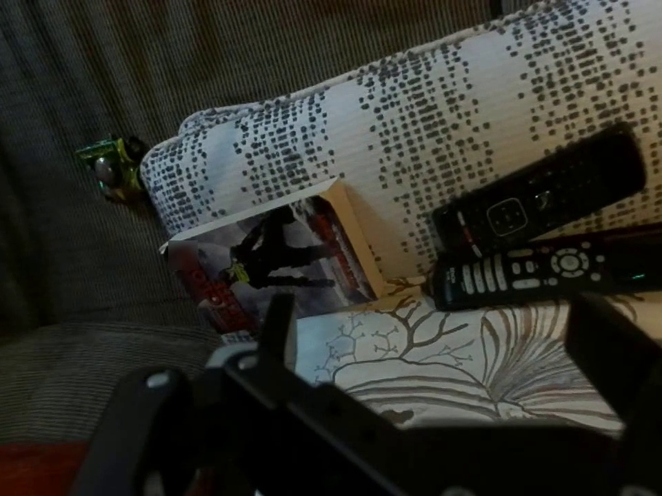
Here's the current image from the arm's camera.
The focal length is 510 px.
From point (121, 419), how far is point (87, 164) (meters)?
0.613 metres

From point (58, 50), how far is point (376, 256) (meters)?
0.475 metres

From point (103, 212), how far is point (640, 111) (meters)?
0.610 metres

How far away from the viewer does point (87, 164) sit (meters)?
0.634 metres

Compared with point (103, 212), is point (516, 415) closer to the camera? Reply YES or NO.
YES

